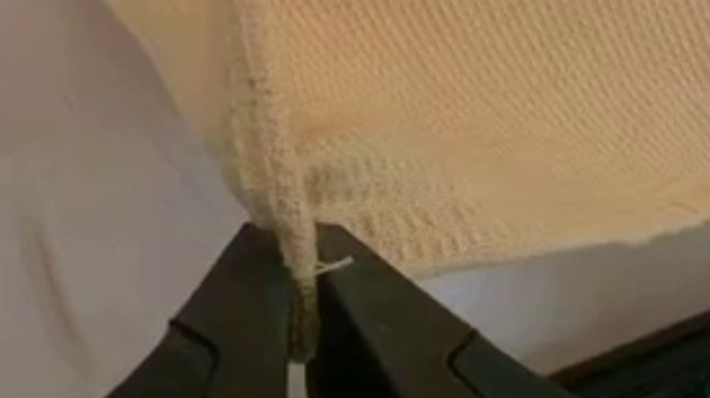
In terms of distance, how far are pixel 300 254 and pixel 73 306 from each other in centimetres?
16.6

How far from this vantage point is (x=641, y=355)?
0.284 metres

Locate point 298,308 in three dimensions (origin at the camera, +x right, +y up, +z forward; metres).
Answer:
(-0.006, -0.011, 0.085)

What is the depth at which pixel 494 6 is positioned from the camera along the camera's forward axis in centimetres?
22.7

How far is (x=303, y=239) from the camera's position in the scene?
9.7 cm

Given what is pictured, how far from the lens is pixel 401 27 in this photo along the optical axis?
0.723 feet

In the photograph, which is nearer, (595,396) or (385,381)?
(385,381)

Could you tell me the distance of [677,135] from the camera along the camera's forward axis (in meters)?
0.252

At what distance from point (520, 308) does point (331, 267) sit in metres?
0.194

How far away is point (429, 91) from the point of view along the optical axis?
8.84 inches

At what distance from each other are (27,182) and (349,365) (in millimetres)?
172

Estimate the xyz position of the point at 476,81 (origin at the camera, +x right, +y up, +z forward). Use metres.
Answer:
(0.032, 0.032, 0.229)

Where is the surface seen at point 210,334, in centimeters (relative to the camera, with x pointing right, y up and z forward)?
(-1.3, -1.2, 7.3)

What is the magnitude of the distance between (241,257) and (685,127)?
0.635 ft

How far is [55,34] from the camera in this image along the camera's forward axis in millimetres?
217

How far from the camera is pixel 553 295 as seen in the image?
0.279m

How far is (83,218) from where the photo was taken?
0.764ft

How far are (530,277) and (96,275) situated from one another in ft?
0.440

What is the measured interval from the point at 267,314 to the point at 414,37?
15.5 centimetres
